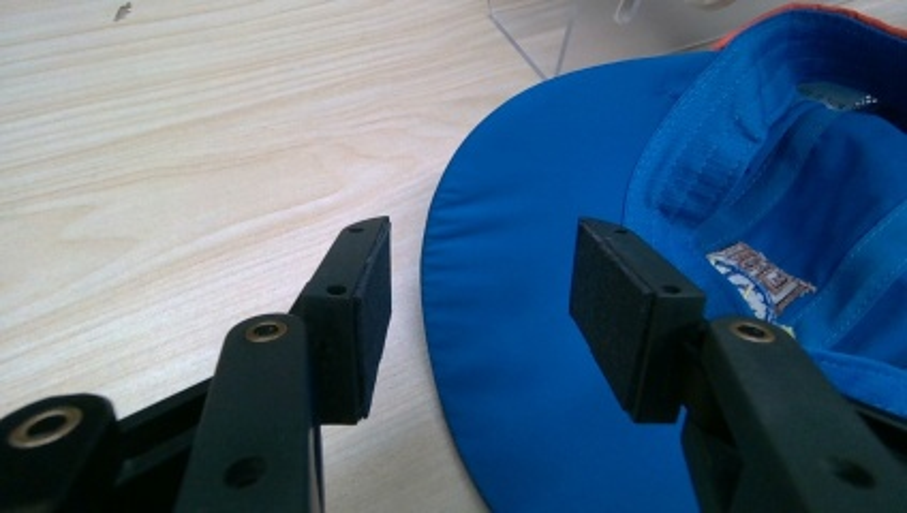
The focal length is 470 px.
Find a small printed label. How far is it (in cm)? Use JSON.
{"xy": [769, 289], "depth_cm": 15.5}
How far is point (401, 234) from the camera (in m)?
0.17
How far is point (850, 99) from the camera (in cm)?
18.2
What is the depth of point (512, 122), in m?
0.14
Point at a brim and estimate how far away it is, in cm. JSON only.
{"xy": [559, 454], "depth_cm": 13.0}
